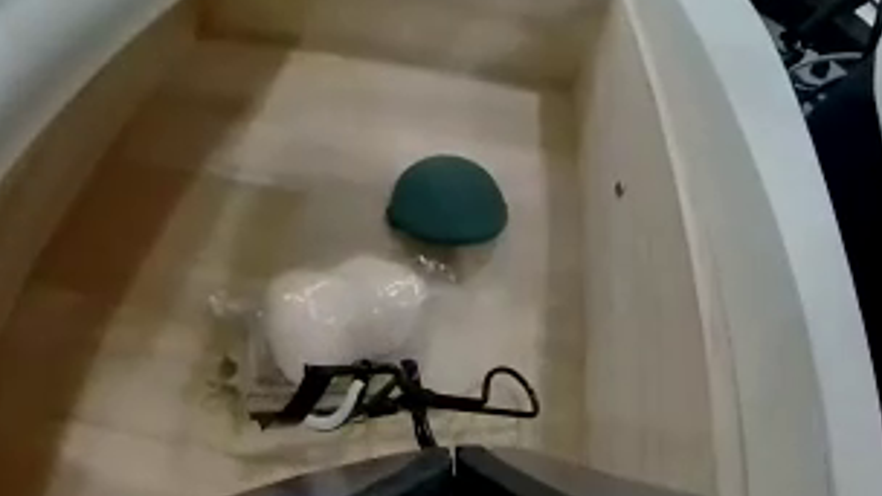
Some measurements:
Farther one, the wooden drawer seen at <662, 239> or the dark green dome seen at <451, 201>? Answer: the dark green dome
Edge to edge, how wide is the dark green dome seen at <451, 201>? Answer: 0.057 meters
